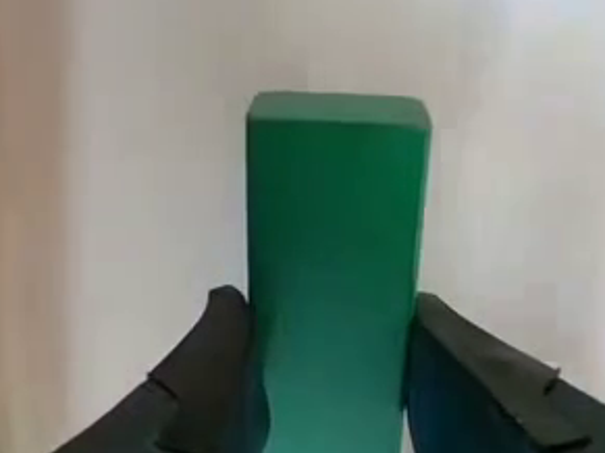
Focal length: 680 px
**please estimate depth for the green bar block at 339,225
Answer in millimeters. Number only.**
92

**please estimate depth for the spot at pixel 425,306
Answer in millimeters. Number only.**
100

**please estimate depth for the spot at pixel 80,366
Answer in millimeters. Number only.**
189

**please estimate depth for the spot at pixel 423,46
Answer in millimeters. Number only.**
153

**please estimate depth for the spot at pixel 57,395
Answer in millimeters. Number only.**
193

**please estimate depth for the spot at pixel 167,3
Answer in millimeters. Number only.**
150

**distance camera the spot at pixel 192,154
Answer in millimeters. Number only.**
164

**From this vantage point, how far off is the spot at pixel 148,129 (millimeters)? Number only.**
161

